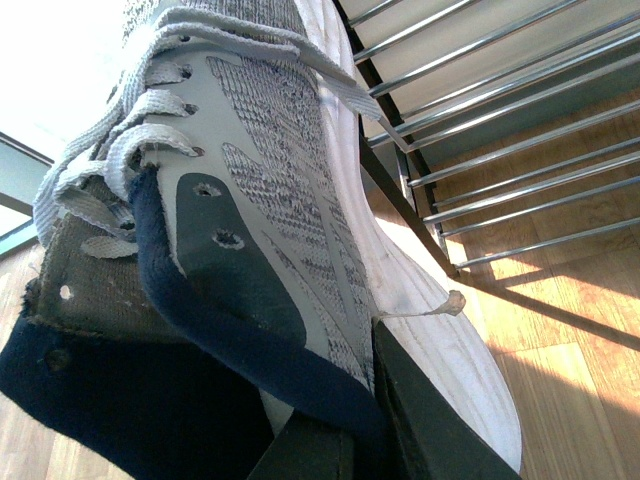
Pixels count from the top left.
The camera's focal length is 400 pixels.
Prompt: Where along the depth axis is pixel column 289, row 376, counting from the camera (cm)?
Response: 6.3

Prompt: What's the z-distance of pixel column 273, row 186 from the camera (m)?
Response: 0.091

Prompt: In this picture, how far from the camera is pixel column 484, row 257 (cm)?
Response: 66.1

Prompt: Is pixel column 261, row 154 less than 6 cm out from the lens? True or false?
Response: false

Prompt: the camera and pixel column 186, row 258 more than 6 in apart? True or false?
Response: false

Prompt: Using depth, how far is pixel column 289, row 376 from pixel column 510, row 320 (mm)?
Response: 643

